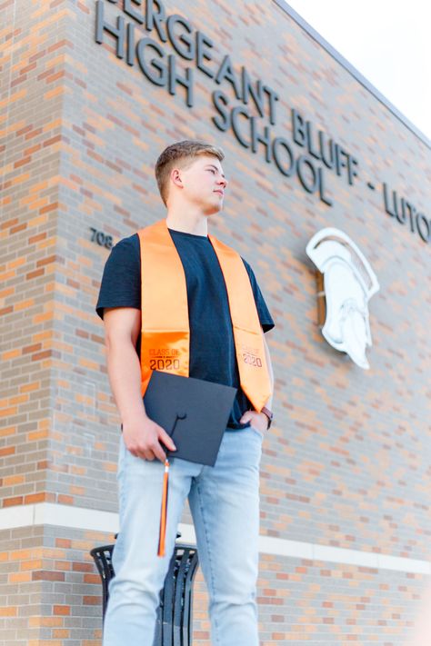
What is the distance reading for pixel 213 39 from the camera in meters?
7.96

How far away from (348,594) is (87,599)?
316 centimetres

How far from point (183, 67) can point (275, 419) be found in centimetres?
306

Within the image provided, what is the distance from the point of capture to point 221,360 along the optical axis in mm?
2986

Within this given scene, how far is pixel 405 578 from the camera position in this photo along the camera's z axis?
836cm

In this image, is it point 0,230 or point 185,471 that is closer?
point 185,471

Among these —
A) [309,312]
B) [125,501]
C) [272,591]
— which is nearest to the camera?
[125,501]

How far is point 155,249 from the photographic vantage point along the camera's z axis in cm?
310

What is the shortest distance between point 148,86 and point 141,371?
4.56 m

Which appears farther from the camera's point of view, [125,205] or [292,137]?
[292,137]

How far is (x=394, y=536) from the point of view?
8.37 m

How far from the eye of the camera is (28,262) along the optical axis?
5.87 meters

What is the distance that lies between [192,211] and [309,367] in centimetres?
480

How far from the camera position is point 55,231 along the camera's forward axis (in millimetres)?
5770

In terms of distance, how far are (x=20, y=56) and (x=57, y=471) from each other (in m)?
3.25

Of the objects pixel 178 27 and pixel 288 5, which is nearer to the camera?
pixel 178 27

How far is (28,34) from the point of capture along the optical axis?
21.7 feet

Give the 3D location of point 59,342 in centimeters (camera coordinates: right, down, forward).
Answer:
(-98, 12, 553)

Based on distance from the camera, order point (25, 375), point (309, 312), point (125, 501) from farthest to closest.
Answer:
1. point (309, 312)
2. point (25, 375)
3. point (125, 501)

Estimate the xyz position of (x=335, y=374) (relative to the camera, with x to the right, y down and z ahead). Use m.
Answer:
(1.13, 0.48, 8.25)

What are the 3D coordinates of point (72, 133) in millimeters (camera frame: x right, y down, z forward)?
(-990, -1314, 6098)

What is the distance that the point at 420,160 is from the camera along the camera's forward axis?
11219 mm

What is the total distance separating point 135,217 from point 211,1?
2.78 m
